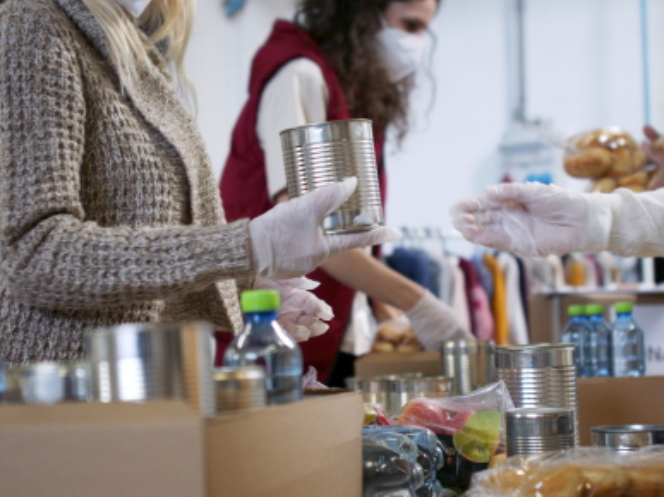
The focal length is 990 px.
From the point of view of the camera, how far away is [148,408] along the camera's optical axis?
76 cm

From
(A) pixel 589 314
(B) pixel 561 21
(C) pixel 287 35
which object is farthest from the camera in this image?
(B) pixel 561 21

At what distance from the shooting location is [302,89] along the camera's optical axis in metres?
2.41

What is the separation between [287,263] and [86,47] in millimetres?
412

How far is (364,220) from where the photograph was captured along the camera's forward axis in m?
1.24

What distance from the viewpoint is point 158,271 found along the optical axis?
3.86 feet

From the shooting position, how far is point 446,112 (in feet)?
19.7

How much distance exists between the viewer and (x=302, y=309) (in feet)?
4.97

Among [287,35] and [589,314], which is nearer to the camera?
[589,314]

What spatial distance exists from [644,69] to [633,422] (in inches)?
165

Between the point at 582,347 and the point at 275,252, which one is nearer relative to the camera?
the point at 275,252

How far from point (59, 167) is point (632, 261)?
14.7 feet

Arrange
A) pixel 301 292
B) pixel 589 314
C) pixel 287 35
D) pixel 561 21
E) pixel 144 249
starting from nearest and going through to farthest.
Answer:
pixel 144 249 → pixel 301 292 → pixel 589 314 → pixel 287 35 → pixel 561 21

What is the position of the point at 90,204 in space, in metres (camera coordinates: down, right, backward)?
(-0.06, -0.31, -1.30)

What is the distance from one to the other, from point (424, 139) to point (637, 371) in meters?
3.90

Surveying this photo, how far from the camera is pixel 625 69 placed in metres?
5.57

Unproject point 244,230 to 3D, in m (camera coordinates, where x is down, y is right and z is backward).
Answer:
(-0.02, -0.10, -1.19)

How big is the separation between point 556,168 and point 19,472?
5203 millimetres

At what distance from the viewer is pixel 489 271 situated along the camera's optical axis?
4945 mm

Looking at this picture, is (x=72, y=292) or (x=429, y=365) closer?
(x=72, y=292)

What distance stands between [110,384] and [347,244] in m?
0.49

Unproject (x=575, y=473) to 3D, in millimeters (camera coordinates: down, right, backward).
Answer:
(224, 241, -969)

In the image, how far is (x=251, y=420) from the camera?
0.81 m
